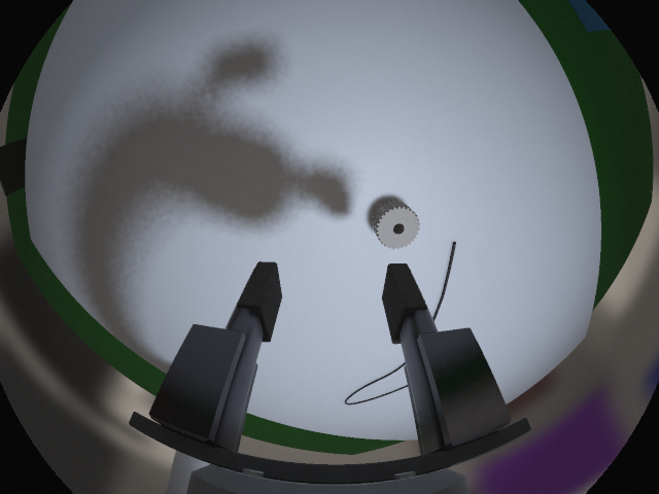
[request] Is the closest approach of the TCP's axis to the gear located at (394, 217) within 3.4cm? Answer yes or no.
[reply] No
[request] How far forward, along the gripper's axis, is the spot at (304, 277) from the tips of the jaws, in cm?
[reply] Around 8.4cm
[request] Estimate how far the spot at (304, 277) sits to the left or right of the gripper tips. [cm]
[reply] 2.8cm left
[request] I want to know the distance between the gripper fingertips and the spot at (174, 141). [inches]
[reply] Around 7.3in
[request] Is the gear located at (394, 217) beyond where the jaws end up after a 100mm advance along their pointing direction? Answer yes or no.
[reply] No
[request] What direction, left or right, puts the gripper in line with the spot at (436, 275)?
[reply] Right
